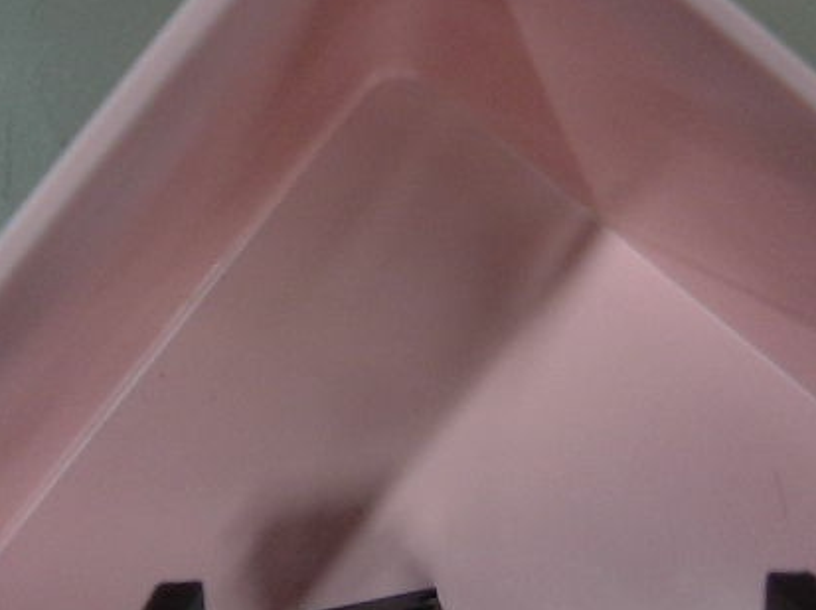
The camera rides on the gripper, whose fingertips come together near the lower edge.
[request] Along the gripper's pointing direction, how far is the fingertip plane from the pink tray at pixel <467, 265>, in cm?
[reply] 4.5
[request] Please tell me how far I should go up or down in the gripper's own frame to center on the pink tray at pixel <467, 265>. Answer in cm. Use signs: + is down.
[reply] -5.4
